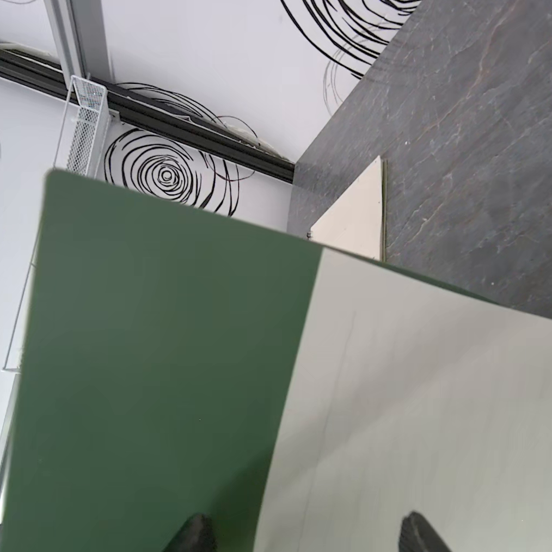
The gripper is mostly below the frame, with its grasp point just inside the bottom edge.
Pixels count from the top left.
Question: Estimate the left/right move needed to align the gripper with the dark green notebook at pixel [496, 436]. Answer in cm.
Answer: 6.3 centimetres right

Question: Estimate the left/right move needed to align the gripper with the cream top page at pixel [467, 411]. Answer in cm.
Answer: 5.1 centimetres right

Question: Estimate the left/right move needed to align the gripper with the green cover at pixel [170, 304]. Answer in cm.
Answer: 3.6 centimetres left

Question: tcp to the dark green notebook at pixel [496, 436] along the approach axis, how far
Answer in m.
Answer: approximately 0.031 metres

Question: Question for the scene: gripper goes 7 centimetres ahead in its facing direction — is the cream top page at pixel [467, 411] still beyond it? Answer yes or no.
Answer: no

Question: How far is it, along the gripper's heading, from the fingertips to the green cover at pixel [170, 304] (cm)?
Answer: approximately 2.3 centimetres

